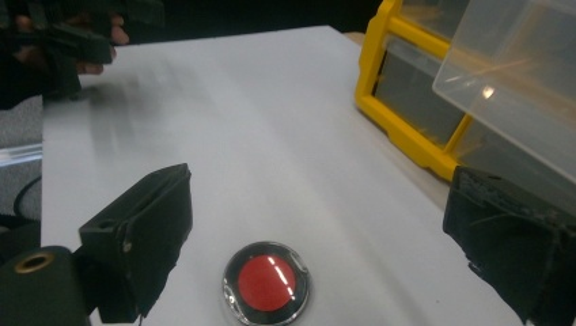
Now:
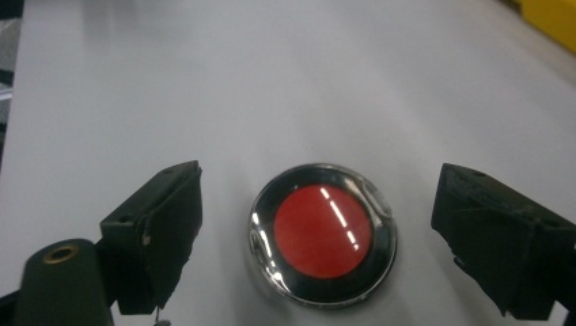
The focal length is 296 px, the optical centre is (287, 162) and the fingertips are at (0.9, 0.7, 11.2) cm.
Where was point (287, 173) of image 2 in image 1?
[245, 248]
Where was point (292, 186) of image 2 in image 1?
[249, 256]
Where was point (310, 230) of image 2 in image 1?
[259, 283]
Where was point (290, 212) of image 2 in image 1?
[247, 273]
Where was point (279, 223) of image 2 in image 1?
[240, 280]
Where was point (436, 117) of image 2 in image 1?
[339, 207]
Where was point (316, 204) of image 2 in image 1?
[263, 267]
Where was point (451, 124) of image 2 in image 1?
[347, 212]
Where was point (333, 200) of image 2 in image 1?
[275, 264]
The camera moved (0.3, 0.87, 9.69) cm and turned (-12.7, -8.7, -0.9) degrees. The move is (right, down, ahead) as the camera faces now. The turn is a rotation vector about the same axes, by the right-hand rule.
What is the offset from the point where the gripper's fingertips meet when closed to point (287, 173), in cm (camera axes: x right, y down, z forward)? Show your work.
In image 1: (245, 248)
Lens distortion: small
Without the rotation = (245, 248) rotated by (12.7, 8.7, 0.9) degrees = (290, 179)
Disparity in y = 179 - 173 = 6 px, too small to triangulate
Estimated depth: about 13.7 cm
Right of the camera = (x - centre x) * depth / focal length = (287 - 287) * 13.7 / 296 = 0.0 cm
Down from the camera = (y - centre y) * depth / focal length = (173 - 162) * 13.7 / 296 = 0.5 cm
From the fingertips = (right, down, depth) - fingertips = (0.0, 0.5, 13.7) - (0.9, 0.7, 11.2) = (-0.9, -0.2, 2.5) cm
Would the fingertips close on that exact spot? no
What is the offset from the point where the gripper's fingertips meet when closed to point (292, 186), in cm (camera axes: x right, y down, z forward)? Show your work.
In image 1: (249, 256)
Lens distortion: small
Without the rotation = (249, 256) rotated by (12.7, 8.7, 0.9) degrees = (294, 187)
Disparity in x = 294 - 292 = 2 px, too small to triangulate
Estimated depth: about 13.3 cm
Right of the camera = (x - centre x) * depth / focal length = (292 - 287) * 13.3 / 296 = 0.2 cm
Down from the camera = (y - centre y) * depth / focal length = (186 - 162) * 13.3 / 296 = 1.1 cm
From the fingertips = (right, down, depth) - fingertips = (0.2, 1.1, 13.3) - (0.9, 0.7, 11.2) = (-0.7, 0.4, 2.1) cm
Would the fingertips close on that exact spot? no
